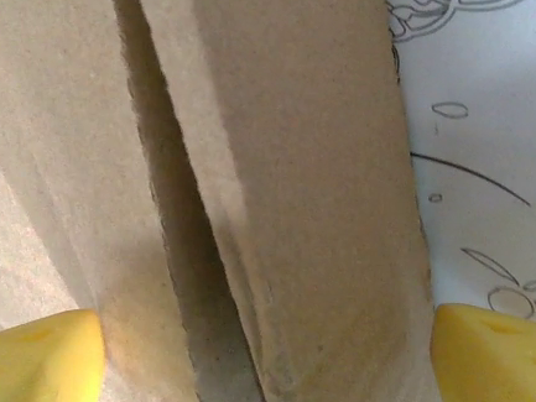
Q1. in gripper frame, up/down to the cardboard at (62,189)? Say it as you would aloud.
A1. Twenty-five millimetres up.

Q2. To grab the cardboard at (62,189), do I steer left or right?
A2. Left.

Q3. From this vantage point, how far off is the cardboard at (62,189)? Say it as you would aloud.
A3. Ninety-two millimetres.

